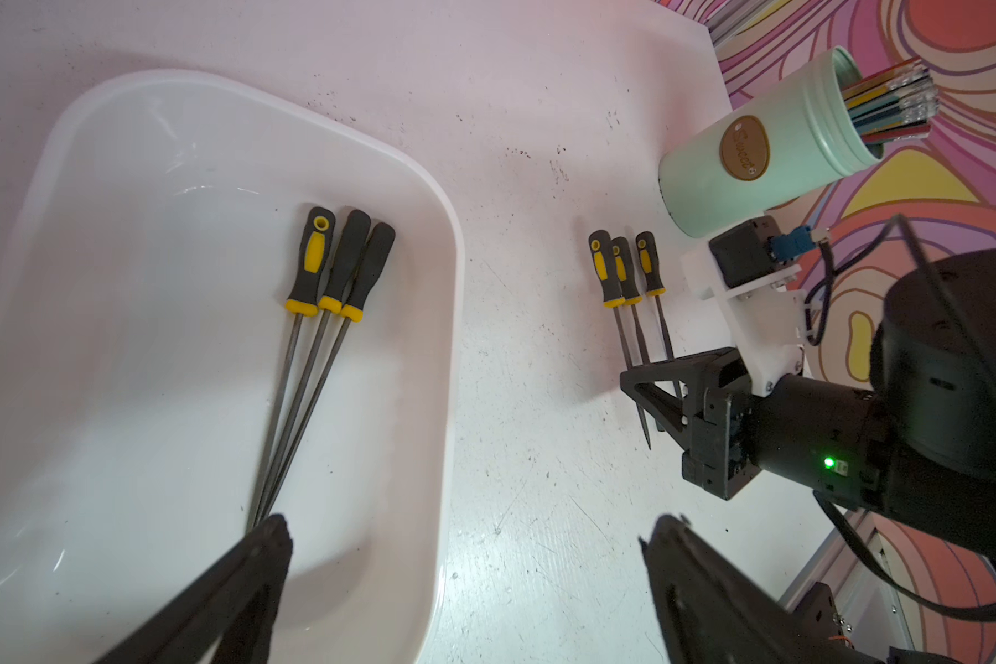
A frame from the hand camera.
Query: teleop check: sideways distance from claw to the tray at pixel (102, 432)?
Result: Centering the tool tip on the tray calls for a sideways translation of 16.7 cm left.
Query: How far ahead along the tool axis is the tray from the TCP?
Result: For the fingertips to be even with the tray, the arm must advance 6.9 cm.
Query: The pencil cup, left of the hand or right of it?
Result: The pencil cup lies to the gripper's right.
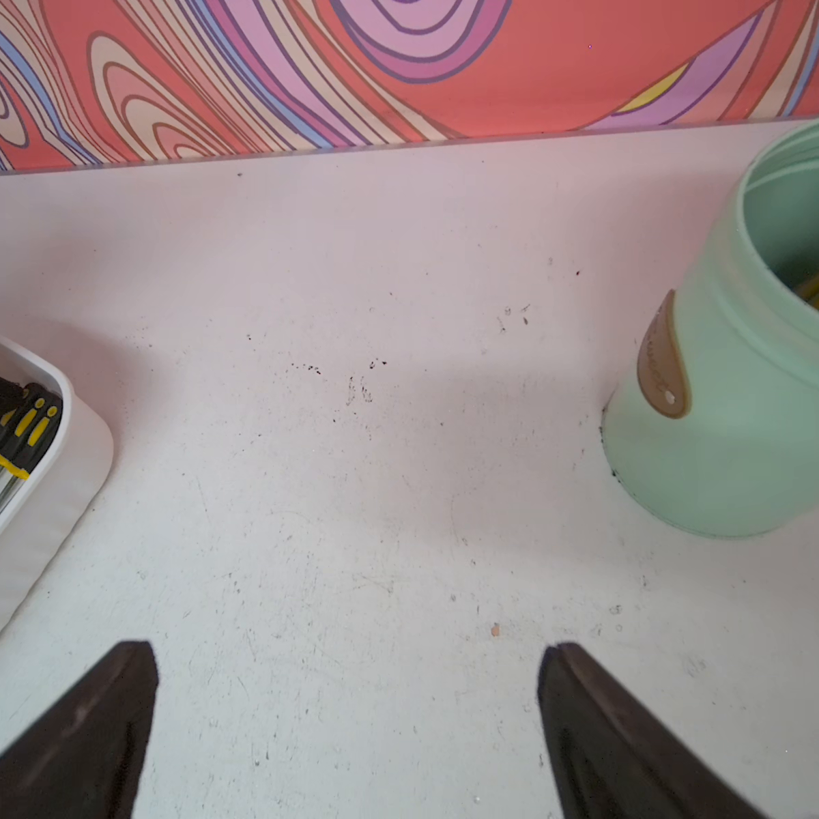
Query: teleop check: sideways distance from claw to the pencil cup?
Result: Centering the tool tip on the pencil cup calls for a sideways translation of 14.5 cm right.
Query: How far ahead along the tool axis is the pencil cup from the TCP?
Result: For the fingertips to be even with the pencil cup, the arm must advance 8.4 cm.
